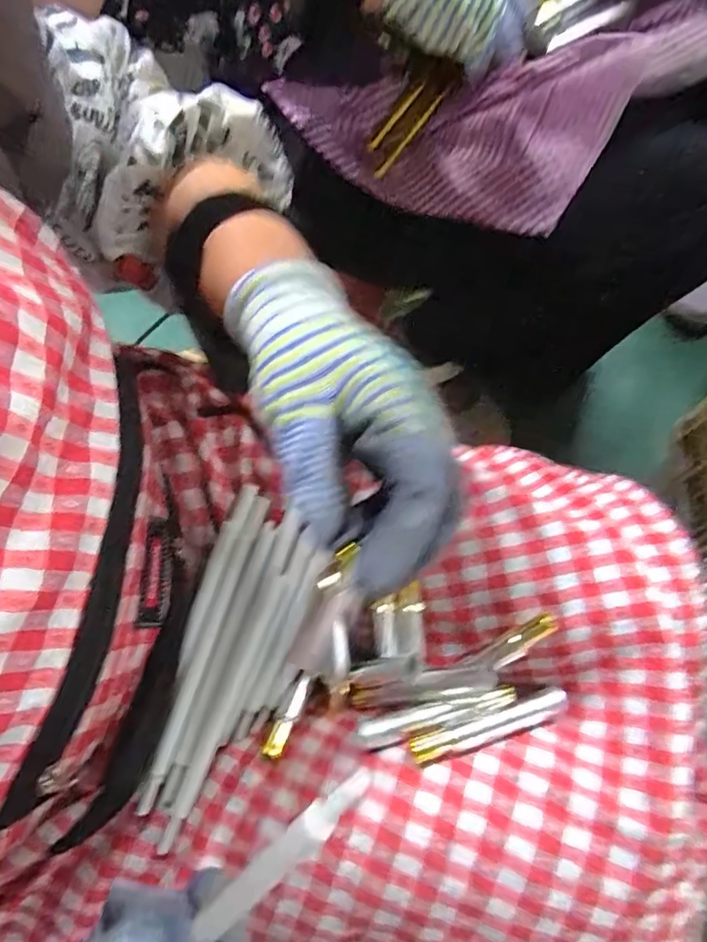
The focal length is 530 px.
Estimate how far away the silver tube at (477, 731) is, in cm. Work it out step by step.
Endpoints: (409, 755), (564, 693)
Real size: about 8.9 cm
Size in the image = sqrt((564 - 409)^2 + (755 - 693)^2) = 167 px
Distance = focal length * real size / size in the image = 530 * 8.9 / 167 = 28.2 cm
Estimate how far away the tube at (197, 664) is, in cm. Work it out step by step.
Endpoints: (256, 490), (138, 812)
Real size: about 19.5 cm
Size in the image = sqrt((256 - 138)^2 + (812 - 490)^2) = 343 px
Distance = focal length * real size / size in the image = 530 * 19.5 / 343 = 30.1 cm
